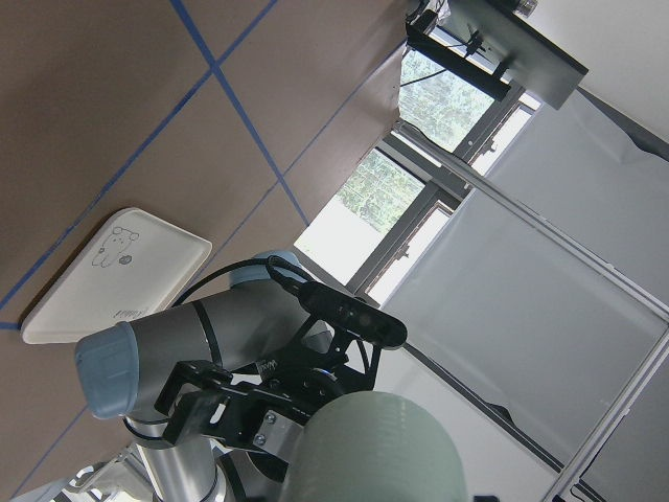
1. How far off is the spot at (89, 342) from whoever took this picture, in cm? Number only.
41.2
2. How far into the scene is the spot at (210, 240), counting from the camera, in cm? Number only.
90.1
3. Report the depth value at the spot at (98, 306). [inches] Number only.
28.6
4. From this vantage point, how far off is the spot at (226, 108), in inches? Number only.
26.1
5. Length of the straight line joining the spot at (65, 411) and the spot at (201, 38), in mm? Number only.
709
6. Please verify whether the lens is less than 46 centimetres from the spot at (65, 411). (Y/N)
N
